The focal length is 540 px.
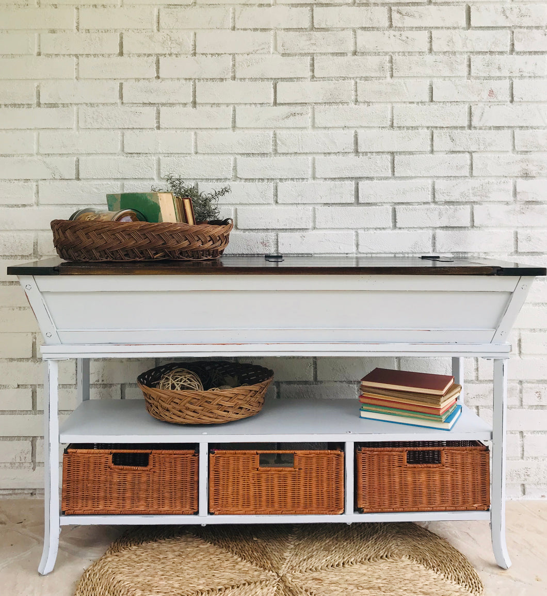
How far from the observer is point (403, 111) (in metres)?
2.08

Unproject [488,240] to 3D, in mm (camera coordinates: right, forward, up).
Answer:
(844, 2107, 227)

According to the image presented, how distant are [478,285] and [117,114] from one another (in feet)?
4.82

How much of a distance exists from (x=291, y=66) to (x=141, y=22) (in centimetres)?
60

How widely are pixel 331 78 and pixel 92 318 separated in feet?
4.19

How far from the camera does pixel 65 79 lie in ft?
6.79

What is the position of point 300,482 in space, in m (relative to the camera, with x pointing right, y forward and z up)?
(0.08, 1.68, -0.58)

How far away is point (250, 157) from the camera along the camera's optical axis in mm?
2094

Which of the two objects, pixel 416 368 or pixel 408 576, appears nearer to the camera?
pixel 408 576

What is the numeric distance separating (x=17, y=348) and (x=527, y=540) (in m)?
2.00

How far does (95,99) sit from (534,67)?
1.70 metres

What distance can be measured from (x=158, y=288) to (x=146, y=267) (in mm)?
70

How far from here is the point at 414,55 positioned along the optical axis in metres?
2.08

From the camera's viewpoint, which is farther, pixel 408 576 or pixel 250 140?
pixel 250 140

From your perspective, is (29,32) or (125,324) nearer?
(125,324)

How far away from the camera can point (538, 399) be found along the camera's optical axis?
7.03ft

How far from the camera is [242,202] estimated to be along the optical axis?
210cm

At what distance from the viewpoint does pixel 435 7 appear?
207cm

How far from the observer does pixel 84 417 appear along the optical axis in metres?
1.80

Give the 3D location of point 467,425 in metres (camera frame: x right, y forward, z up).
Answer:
(0.62, 1.72, -0.41)

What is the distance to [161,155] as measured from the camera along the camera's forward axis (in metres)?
2.09
